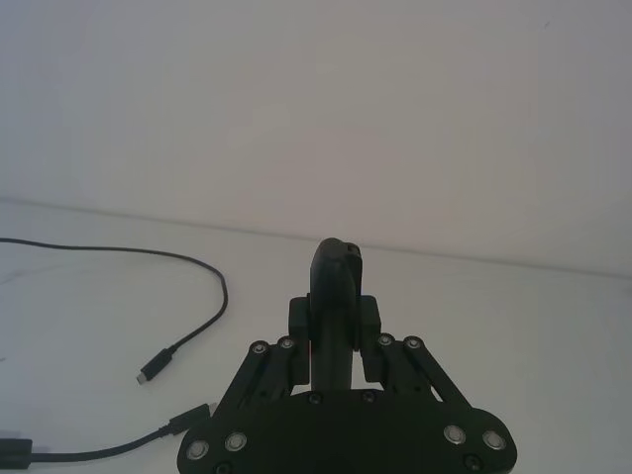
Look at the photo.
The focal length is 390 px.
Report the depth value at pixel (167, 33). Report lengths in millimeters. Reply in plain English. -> 531 mm, roughly.
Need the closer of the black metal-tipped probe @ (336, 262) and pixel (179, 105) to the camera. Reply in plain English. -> Should be the black metal-tipped probe @ (336, 262).
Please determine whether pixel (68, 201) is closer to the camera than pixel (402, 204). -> no
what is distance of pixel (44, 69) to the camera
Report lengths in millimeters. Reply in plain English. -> Approximately 606 mm.
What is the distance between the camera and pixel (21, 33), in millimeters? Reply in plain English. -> Its depth is about 587 mm.
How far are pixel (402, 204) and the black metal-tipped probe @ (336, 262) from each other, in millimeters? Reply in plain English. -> 423 mm or so.
